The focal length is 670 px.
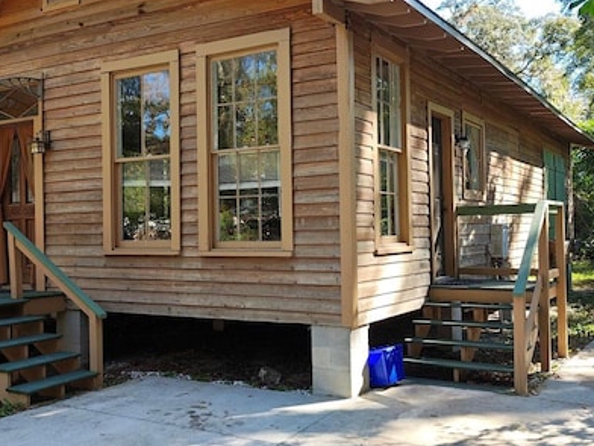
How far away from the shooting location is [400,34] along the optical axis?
21.6 ft

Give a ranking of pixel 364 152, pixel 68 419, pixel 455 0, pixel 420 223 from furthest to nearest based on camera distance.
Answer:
pixel 455 0 > pixel 420 223 > pixel 364 152 > pixel 68 419

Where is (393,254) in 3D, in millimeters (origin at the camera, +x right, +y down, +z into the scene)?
(896, 293, 6438)

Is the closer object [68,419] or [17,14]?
[68,419]

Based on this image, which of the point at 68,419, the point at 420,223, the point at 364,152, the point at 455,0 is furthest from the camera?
the point at 455,0

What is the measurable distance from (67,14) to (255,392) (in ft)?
14.9

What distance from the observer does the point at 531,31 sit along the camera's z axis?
29.1 meters

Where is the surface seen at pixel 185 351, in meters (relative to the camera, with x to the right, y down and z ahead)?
(-1.32, 1.52, 7.87)

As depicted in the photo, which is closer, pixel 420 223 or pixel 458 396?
pixel 458 396

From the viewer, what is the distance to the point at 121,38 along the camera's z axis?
686 cm

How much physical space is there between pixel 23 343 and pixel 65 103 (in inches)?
108

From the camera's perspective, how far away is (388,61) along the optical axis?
21.7 feet

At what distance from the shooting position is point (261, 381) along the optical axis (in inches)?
253

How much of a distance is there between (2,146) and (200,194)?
311 centimetres

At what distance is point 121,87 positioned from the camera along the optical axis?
22.8ft

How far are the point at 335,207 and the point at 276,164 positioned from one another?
28.3 inches

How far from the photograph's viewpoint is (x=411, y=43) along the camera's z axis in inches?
275

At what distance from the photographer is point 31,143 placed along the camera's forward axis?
7468 mm

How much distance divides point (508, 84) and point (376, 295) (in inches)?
170

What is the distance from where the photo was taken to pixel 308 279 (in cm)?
582

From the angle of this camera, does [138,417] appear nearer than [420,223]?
Yes

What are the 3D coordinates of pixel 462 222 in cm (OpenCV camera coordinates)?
(209, -1, 879)

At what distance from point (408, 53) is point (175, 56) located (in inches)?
93.0
